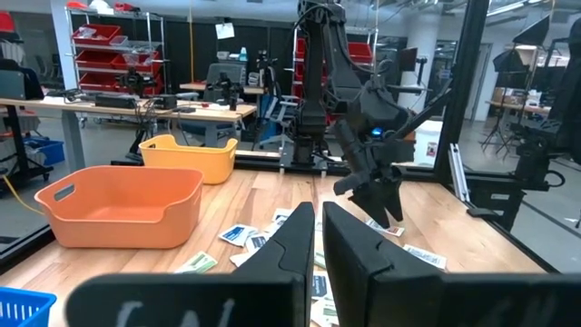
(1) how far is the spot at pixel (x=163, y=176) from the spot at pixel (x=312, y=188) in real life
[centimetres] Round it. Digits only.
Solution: 32
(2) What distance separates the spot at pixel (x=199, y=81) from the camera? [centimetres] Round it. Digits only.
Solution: 464
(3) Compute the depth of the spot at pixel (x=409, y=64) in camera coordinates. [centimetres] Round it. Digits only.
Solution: 386
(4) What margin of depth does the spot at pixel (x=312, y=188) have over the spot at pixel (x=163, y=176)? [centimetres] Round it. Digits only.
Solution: 16
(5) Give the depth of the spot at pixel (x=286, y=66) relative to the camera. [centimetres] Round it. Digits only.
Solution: 433
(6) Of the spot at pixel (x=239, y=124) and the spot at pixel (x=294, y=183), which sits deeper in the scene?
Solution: spot at pixel (x=239, y=124)
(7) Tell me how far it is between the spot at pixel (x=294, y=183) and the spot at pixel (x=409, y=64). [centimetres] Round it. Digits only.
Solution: 378
